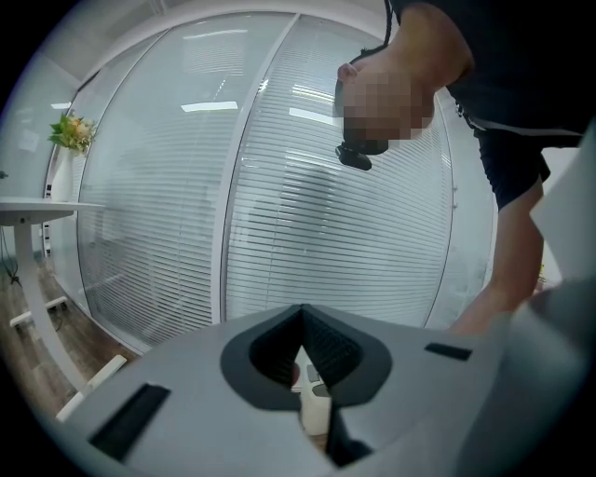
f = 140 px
**What's the depth of the surface at [312, 312] in this frame in cm? No need to be exact.**
Roughly 9 centimetres.

**Is it more than 14 centimetres from the camera to the surface at [200, 142]? Answer yes or no.**
Yes.

**Depth check: which is nearer the camera, the surface at [264, 210] or the surface at [427, 209]?**
The surface at [264, 210].

**Find the depth of the surface at [284, 156]. Give it in cm. No need to be exact.**
Roughly 39 centimetres.

